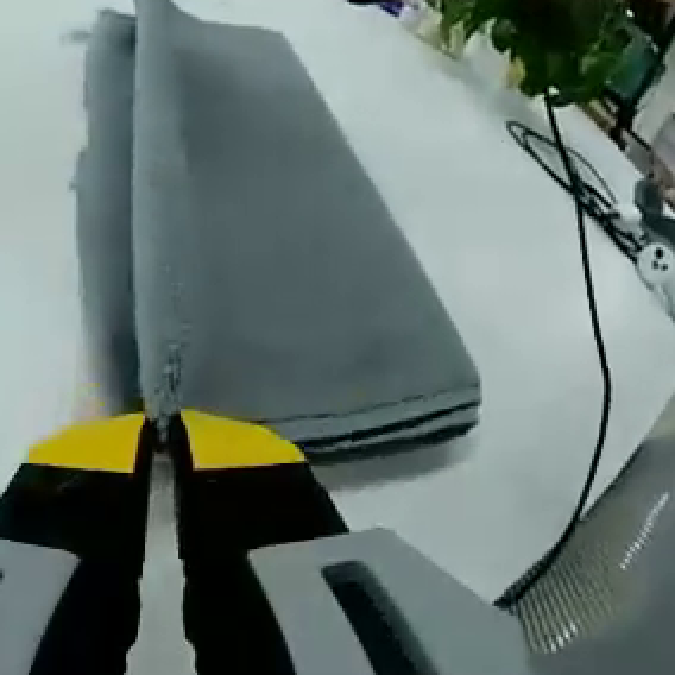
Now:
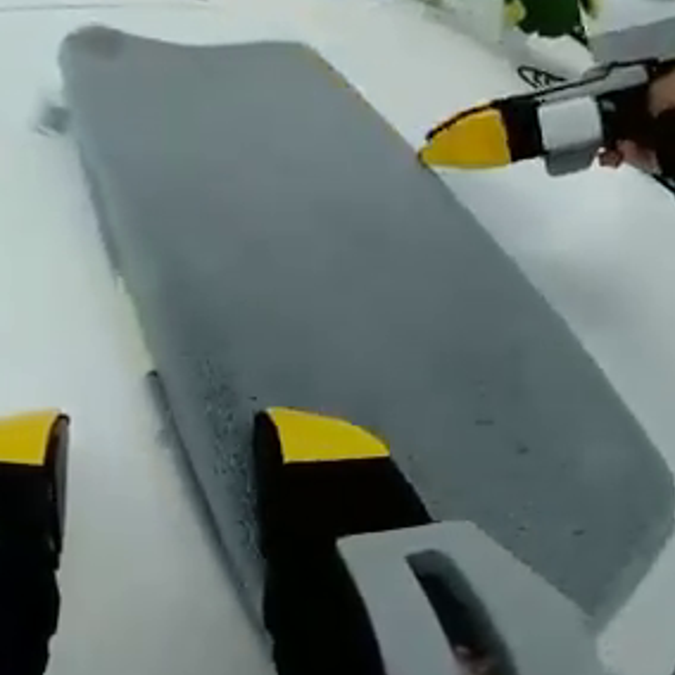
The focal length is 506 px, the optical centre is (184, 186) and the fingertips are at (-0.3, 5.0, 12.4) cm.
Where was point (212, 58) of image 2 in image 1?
[213, 34]
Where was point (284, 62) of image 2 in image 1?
[264, 47]
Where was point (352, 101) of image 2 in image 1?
[307, 87]
